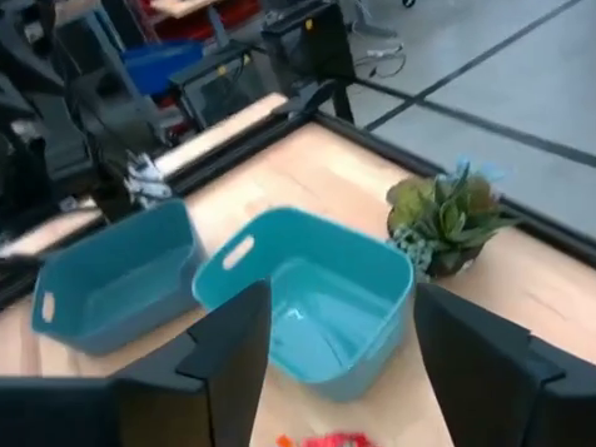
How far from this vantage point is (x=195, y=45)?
2.86m

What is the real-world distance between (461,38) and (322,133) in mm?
2691

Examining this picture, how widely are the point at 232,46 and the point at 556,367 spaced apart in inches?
111.60

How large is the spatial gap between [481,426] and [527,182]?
1844 millimetres

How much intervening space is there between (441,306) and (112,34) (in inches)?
138.41

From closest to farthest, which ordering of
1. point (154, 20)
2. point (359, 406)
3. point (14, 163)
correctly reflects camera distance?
point (359, 406) < point (14, 163) < point (154, 20)

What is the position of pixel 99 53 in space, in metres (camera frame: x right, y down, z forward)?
(-1.435, -1.231, 2.956)

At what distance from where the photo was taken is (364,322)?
41.3 cm

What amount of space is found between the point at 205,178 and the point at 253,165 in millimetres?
85

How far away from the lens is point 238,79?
8.741ft

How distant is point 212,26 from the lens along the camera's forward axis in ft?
10.69

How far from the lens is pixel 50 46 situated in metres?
0.42

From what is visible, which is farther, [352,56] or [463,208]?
[352,56]

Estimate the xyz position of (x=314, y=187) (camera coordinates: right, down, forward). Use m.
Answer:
(0.026, -0.055, 0.613)

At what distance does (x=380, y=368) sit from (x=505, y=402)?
0.32 metres

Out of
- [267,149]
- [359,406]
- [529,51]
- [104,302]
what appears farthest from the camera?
[529,51]

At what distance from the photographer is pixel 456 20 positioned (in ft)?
10.18

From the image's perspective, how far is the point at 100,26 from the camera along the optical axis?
2910 mm

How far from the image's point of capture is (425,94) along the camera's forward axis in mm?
2440

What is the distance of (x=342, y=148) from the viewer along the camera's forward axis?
2.183 ft

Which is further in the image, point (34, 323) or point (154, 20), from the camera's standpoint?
point (154, 20)

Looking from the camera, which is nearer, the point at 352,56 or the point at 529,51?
the point at 529,51

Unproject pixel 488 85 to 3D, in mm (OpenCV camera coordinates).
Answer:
(1102, -794, 2306)
